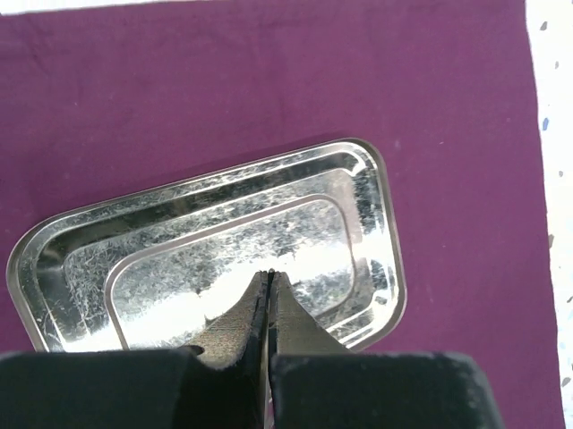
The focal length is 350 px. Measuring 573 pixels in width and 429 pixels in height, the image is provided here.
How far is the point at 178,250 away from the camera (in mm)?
214

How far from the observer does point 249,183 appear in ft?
0.752

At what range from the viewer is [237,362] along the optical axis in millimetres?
60

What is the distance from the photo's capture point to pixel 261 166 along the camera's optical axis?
9.12 inches

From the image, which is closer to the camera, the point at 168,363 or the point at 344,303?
the point at 168,363

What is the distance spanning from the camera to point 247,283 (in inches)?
9.28

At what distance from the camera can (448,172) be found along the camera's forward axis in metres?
0.311

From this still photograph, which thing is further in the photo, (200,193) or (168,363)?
(200,193)

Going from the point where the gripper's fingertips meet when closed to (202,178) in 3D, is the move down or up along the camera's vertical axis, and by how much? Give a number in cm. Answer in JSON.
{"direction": "up", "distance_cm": 4.9}

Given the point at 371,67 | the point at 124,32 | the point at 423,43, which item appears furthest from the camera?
the point at 423,43

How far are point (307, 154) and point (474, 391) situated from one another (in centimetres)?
22.3

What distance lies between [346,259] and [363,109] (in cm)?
11.5

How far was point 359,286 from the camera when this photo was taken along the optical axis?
27.8 cm

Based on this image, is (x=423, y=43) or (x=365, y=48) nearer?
(x=365, y=48)

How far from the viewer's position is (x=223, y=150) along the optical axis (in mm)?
220

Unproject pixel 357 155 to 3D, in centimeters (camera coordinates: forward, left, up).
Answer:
(26.4, -4.9, 4.7)

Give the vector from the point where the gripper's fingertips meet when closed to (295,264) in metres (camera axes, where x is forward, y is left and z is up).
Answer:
(0.102, -0.010, -0.010)

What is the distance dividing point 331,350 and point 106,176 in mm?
170

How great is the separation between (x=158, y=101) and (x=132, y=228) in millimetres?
75

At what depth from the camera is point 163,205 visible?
0.680 feet

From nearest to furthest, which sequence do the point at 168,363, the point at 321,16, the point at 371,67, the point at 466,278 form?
the point at 168,363 → the point at 321,16 → the point at 371,67 → the point at 466,278

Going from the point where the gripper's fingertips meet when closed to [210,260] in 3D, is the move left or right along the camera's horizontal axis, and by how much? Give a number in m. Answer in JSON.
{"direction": "left", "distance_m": 0.044}

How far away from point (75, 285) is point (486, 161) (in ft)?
1.145

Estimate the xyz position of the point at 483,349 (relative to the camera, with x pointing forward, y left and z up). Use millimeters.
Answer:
(360, -200, -137)

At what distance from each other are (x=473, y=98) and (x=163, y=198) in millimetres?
282

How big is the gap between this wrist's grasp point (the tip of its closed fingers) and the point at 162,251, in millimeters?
93

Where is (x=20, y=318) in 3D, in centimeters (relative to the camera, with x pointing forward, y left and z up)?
(18.2, 14.3, -5.3)
